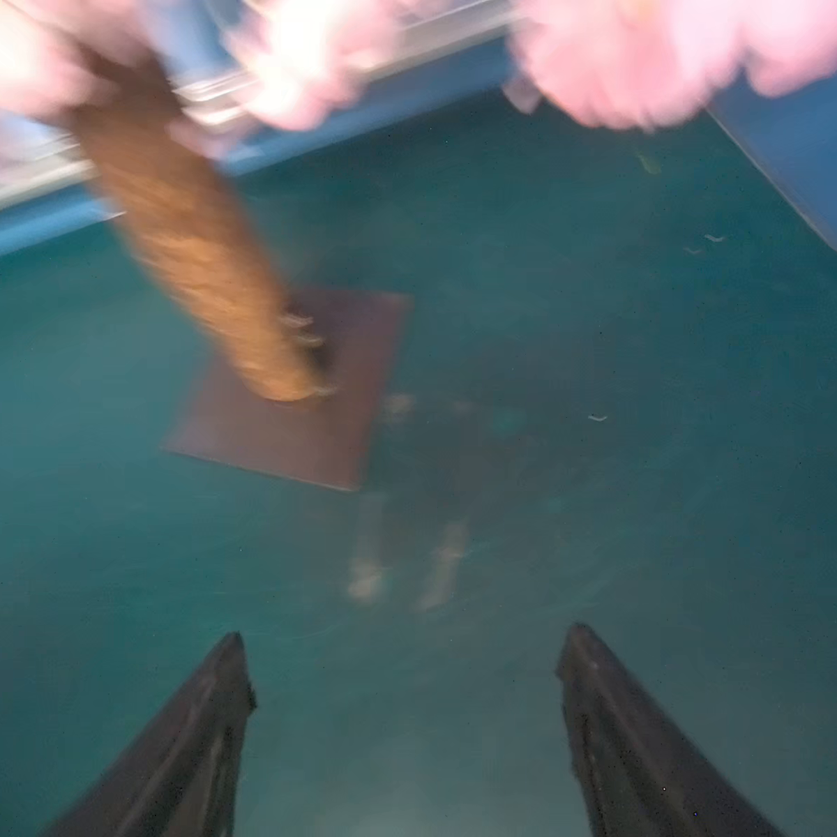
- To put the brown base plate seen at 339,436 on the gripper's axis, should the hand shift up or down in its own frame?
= Down.
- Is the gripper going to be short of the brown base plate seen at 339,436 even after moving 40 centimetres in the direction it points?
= No.
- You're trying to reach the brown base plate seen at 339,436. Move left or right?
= left
